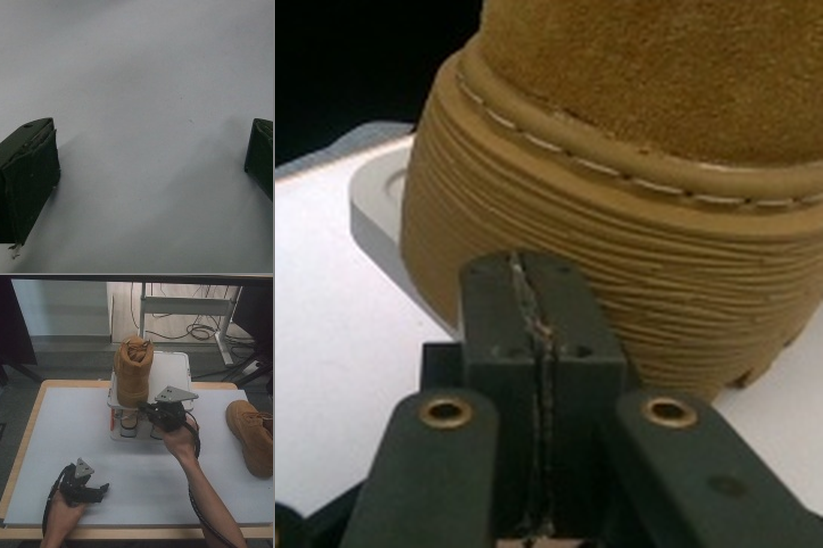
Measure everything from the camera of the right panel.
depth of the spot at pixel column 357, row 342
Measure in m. 0.354 m.
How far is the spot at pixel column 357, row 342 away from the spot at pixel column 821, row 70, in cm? 30.2 cm.
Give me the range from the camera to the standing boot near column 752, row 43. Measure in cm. 9.5 cm.
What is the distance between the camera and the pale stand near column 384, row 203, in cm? 16.5 cm.
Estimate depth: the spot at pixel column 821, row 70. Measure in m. 0.098 m.
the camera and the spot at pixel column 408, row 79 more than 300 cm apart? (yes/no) No.
